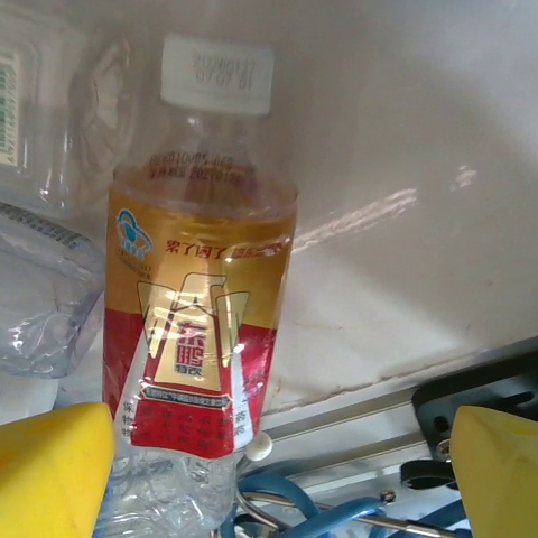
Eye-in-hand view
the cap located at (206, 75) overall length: 3.6 cm
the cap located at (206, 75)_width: 2.1 cm
